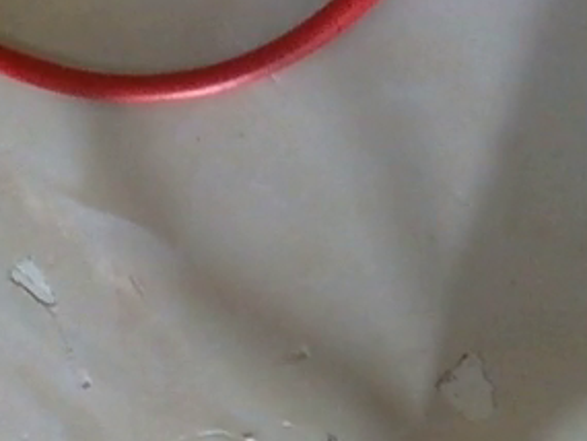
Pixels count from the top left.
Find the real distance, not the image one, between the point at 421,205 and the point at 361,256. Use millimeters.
9 mm.
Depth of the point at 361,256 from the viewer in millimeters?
92 mm.
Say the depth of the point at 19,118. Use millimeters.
98 mm.
